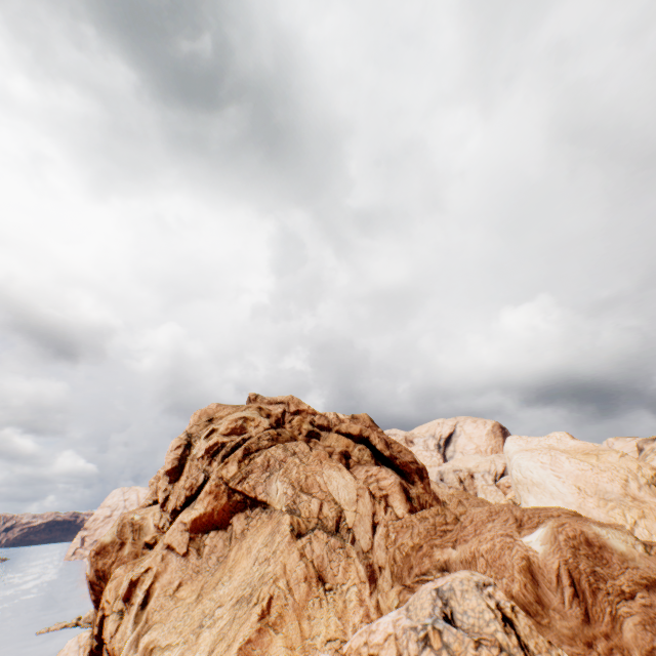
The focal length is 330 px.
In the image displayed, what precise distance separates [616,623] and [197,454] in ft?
101

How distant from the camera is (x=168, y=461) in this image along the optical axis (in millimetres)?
30781

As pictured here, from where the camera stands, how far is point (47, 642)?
222 feet

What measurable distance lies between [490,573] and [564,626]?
3.83 meters

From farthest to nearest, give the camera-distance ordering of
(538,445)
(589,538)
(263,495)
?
(538,445)
(263,495)
(589,538)

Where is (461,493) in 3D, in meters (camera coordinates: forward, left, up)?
(31.67, -12.92, -15.98)

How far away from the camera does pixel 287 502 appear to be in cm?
2762

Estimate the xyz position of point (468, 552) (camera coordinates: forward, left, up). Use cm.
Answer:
(2177, -935, -1493)

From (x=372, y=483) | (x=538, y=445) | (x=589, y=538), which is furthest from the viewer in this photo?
(x=538, y=445)

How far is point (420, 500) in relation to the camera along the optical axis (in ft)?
125

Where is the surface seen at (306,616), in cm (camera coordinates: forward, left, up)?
(2131, 137, -1875)

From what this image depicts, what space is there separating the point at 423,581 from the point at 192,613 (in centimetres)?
1588

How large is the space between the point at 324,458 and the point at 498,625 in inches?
714

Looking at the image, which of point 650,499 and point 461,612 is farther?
point 650,499

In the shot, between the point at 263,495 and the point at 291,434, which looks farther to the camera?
the point at 291,434

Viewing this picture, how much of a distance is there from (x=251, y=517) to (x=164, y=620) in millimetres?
8111

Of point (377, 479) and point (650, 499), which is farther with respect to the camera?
point (377, 479)

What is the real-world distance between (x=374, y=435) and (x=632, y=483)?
23598 mm

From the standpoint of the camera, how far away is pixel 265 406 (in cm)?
3997

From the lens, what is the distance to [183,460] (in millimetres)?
31266

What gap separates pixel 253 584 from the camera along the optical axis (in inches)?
884

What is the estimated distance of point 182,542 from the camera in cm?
2586

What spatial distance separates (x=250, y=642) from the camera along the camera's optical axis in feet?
64.1
